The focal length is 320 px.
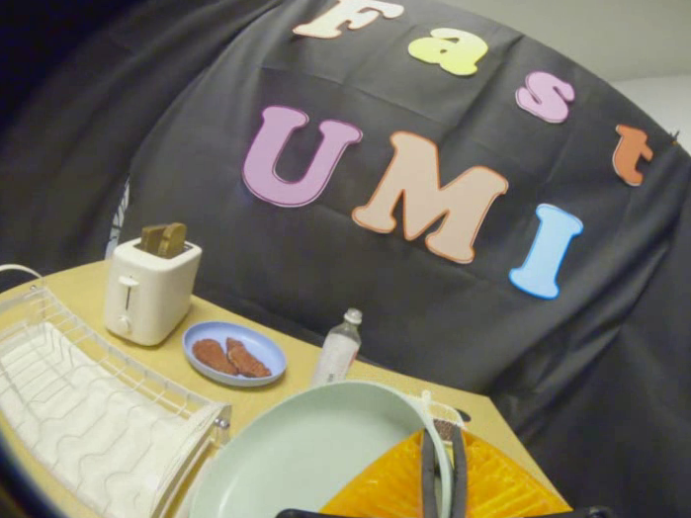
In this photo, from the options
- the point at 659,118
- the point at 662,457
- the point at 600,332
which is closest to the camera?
the point at 662,457

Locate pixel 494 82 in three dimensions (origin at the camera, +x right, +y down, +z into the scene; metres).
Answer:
(0.395, -0.663, 0.801)

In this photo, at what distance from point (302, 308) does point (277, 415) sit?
668mm

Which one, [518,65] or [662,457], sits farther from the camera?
[518,65]

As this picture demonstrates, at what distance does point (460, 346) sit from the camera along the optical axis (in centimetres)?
81.6

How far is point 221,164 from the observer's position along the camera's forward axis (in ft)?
2.877

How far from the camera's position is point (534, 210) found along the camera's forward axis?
2.625ft

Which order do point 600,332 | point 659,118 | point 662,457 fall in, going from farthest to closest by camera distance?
point 659,118 → point 600,332 → point 662,457

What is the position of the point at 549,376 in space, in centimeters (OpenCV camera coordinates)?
(60.2, 40.4, 77.5)

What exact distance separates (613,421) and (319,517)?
1.071 m

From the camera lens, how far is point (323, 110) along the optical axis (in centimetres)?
85.0

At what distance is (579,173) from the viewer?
0.785 meters

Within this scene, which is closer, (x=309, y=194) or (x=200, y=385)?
(x=200, y=385)

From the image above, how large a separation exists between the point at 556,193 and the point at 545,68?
56.5 centimetres

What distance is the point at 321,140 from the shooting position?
85.1 cm

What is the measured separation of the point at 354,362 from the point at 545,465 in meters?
0.786

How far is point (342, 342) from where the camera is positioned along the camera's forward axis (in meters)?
0.533

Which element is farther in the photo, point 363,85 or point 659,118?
point 659,118

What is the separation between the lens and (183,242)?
2.051 feet

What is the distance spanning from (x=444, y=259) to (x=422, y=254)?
6.0 centimetres

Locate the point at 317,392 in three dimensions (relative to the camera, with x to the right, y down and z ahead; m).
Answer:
(-0.024, 0.103, 0.207)

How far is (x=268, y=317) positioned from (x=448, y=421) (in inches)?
22.45

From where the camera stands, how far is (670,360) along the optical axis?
1.763 feet
